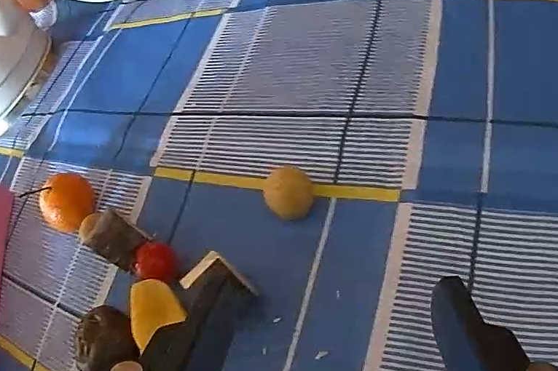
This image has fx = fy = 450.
Turn this photo 90° to the right: does the dark brown fruit at 105,342 end up above or below the tan ball at 288,190? -> Above
Horizontally speaking, is the red fruit at 154,256 between the tan ball at 288,190 and the left edge of the image? -> Yes
For someone standing behind the camera and looking the same way, is the red fruit at 154,256 to their left or right? -> Left
